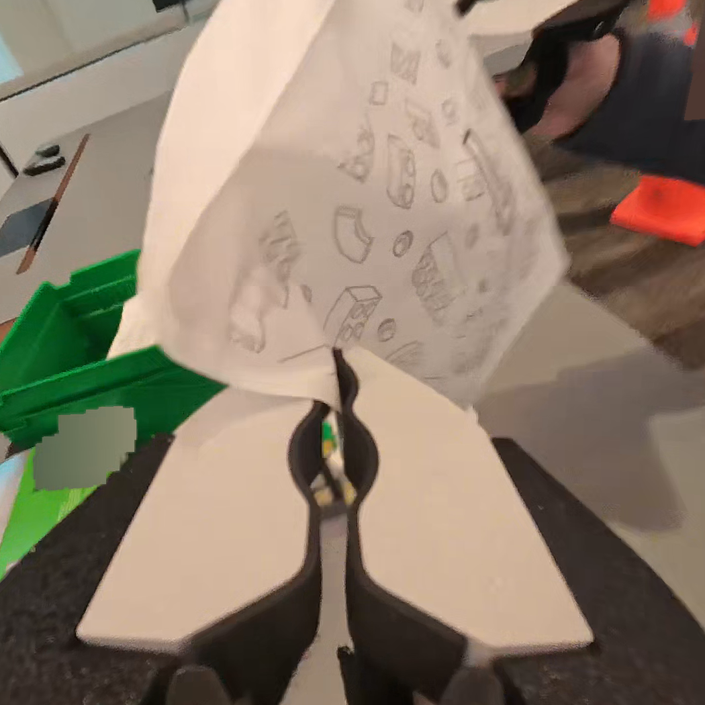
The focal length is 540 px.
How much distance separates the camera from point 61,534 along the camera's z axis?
0.073 metres

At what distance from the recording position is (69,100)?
3.447m

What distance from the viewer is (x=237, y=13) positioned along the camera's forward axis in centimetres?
13.3

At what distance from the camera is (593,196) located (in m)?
1.963

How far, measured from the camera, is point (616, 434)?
1.268 feet

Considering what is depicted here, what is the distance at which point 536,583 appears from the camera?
0.229 feet

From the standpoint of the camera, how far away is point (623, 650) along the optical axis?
6.2 cm

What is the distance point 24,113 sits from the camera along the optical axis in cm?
342.2

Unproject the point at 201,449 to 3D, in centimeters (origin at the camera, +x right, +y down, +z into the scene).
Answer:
(-2.6, 1.7, 9.1)

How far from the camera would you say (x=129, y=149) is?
116.1 centimetres

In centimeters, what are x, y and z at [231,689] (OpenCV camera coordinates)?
(-1.6, 4.4, 6.7)

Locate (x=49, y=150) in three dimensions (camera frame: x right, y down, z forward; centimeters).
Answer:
(-75.8, -49.2, 134.7)
